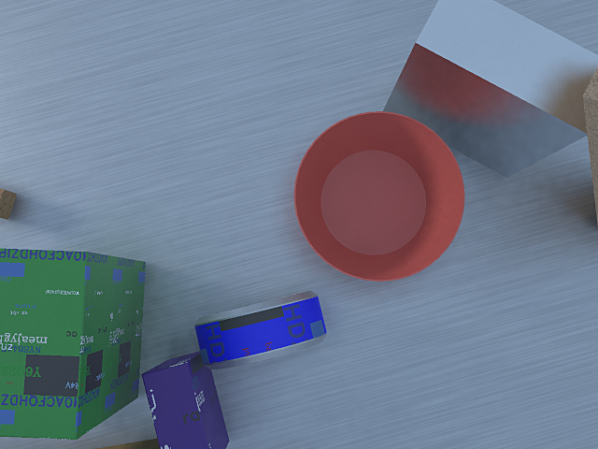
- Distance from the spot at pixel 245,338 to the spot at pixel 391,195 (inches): 6.4
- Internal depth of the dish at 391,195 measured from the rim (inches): 1.6
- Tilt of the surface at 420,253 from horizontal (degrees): 65
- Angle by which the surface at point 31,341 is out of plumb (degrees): 90
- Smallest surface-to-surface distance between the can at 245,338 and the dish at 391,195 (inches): 0.8
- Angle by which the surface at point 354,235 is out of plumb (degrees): 90
